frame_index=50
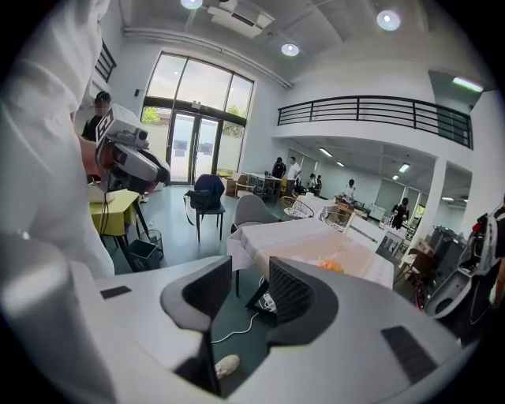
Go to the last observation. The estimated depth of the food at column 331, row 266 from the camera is 0.34 m.
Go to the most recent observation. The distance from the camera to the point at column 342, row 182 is 5.51 m.
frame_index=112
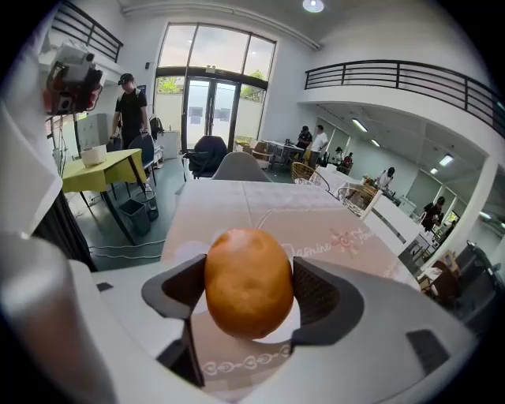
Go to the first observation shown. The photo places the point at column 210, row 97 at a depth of 3.11 m.
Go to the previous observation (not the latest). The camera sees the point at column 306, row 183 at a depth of 6.59 m.
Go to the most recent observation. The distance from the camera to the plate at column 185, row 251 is 0.20 m.
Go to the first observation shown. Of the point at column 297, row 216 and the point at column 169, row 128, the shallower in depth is the point at column 297, row 216.
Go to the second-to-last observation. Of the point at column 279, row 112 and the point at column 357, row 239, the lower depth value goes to the point at column 357, row 239.
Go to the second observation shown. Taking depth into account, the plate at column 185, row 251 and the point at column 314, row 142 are 4.15 m apart.
